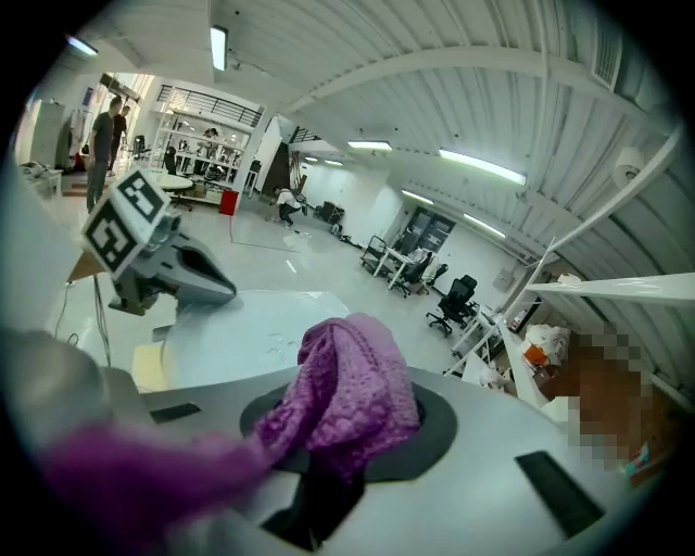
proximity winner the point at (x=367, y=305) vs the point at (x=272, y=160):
The point at (x=367, y=305).
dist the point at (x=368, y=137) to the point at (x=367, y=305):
3.76 metres.
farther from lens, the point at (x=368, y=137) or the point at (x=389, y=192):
The point at (x=389, y=192).
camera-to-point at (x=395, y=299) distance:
3.40 metres.
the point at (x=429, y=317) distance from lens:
3.31 metres.
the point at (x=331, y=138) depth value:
3.70 metres.
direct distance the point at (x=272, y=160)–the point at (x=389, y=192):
4.19 metres.
